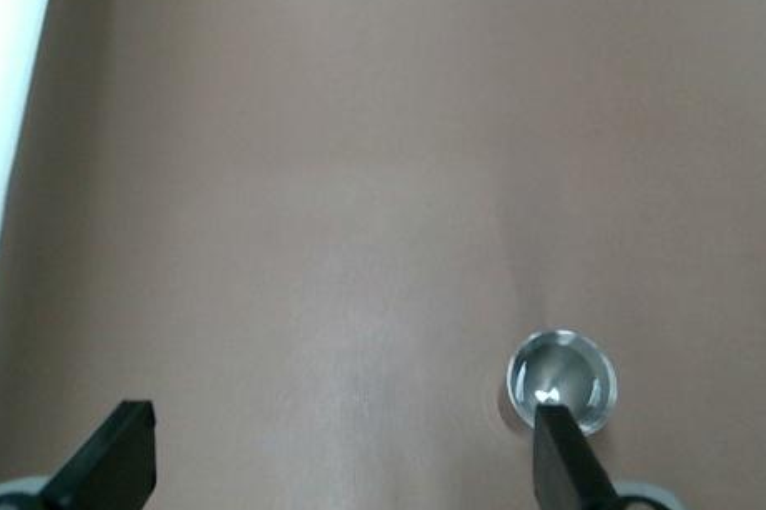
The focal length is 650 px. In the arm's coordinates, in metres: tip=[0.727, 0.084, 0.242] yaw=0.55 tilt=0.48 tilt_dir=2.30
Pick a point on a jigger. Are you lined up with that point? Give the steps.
Jigger: pixel (562, 377)
Going straight down, the gripper lands at: (413, 421)
Offset right in the picture: about 0.092 m
Offset up in the picture: about 0.022 m
Picture right, in the arm's axes = (cos(yaw), sin(yaw)) = (cos(0.55), sin(0.55)) = (0.853, 0.523)
Picture up, in the arm's axes = (-sin(yaw), cos(yaw)) = (-0.523, 0.853)
Move = offset right * picture right + offset up * picture up = 0.092 * (0.853, 0.523) + 0.022 * (-0.523, 0.853) = (0.067, 0.067) m
Target = tip + move = (0.727, 0.084) + (0.067, 0.067) = (0.794, 0.151) m
Length of the move = sqrt(0.067^2 + 0.067^2) = 0.095 m
Lined up (within 0.02 m)? 0.095 >= 0.02, so no
